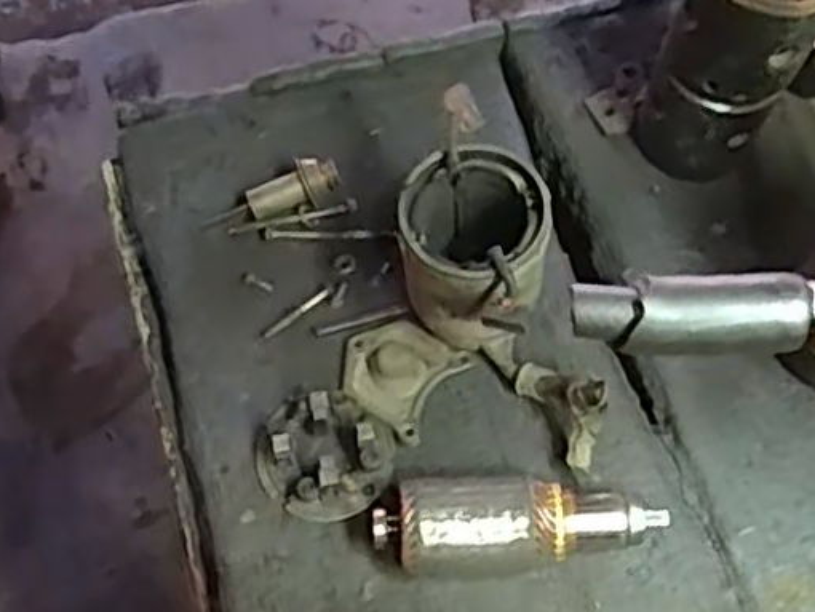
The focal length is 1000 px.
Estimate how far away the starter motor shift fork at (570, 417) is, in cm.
58.4
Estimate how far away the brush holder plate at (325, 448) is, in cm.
58.0
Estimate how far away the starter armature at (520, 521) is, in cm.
55.4
